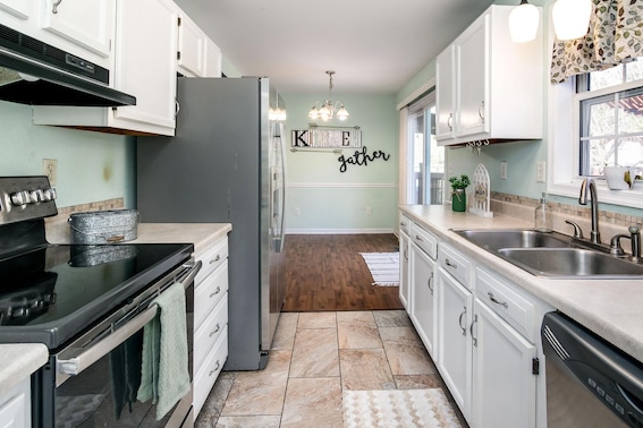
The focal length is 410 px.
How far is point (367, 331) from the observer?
297 centimetres

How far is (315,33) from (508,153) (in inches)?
83.2

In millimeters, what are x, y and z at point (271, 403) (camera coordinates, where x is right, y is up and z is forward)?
(-250, -957, 2059)

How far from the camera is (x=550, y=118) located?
7.11ft

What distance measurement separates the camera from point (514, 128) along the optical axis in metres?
2.27

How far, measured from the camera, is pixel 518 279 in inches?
48.6

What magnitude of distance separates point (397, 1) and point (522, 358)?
2.72 metres

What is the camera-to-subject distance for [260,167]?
234 centimetres

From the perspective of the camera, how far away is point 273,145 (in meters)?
2.54

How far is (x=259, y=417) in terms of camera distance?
195 cm

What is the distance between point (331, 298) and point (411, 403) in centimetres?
177

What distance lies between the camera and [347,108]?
715 cm

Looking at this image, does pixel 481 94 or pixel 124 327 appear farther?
pixel 481 94

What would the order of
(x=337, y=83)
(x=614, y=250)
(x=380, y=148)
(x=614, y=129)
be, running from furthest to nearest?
(x=380, y=148) → (x=337, y=83) → (x=614, y=129) → (x=614, y=250)

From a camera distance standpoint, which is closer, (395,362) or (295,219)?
(395,362)

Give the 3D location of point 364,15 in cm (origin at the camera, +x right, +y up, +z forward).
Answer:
(35, 160, 334)

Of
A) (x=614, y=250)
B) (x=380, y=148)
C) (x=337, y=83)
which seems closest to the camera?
(x=614, y=250)

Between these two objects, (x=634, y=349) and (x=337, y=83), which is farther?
(x=337, y=83)

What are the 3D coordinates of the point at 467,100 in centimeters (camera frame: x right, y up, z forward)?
(90, 70, 252)

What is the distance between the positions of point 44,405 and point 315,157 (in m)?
6.56

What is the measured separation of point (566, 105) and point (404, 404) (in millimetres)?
1763

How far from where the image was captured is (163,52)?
6.86 feet

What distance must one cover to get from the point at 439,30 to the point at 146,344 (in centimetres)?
357
